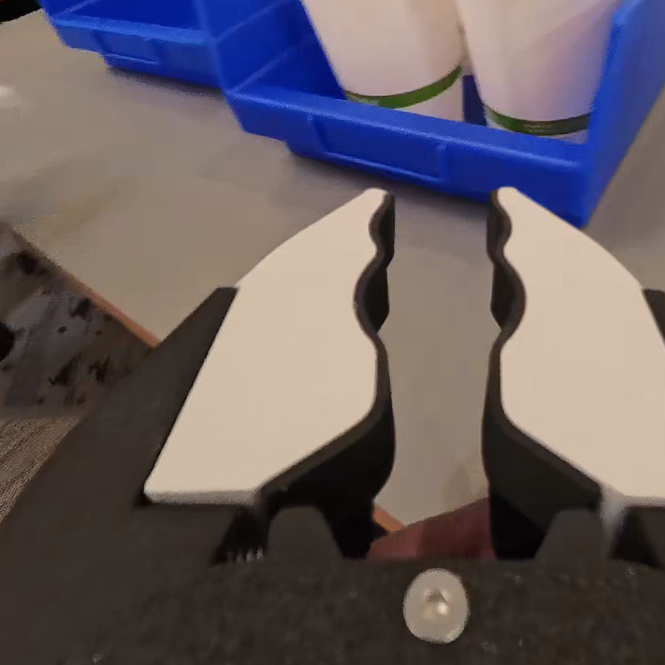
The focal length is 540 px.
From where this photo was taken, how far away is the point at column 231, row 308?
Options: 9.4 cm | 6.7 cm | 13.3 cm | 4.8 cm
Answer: 9.4 cm
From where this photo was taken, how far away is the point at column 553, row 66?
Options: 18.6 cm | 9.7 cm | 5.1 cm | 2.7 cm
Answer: 18.6 cm
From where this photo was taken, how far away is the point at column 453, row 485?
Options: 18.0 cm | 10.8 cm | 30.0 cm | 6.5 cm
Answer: 18.0 cm
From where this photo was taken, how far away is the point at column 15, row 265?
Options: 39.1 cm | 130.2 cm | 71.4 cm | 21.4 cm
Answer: 71.4 cm
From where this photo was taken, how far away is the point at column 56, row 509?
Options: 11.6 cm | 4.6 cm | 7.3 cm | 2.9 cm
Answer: 7.3 cm
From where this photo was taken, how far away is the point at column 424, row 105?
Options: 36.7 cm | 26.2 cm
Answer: 26.2 cm
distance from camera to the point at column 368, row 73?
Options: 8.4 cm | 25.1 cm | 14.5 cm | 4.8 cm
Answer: 25.1 cm
